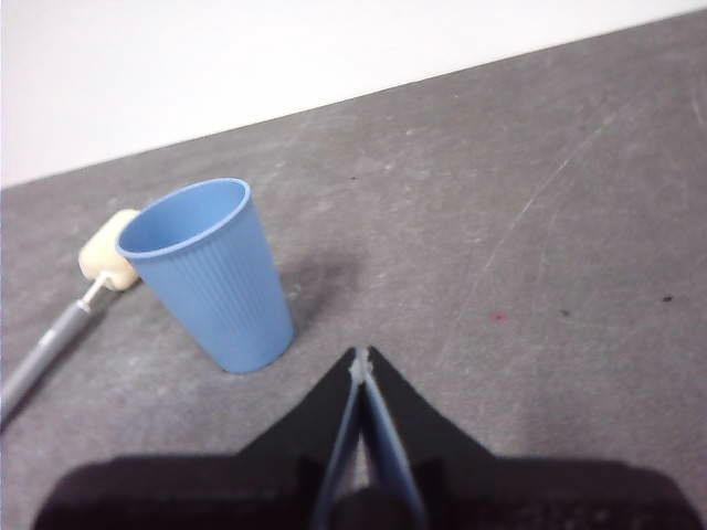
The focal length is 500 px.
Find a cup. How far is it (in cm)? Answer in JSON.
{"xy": [210, 272], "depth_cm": 27.1}
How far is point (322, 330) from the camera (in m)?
0.337
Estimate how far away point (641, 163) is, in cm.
38.0
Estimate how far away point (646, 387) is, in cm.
23.3
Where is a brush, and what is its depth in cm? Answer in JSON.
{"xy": [77, 304], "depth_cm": 42.2}
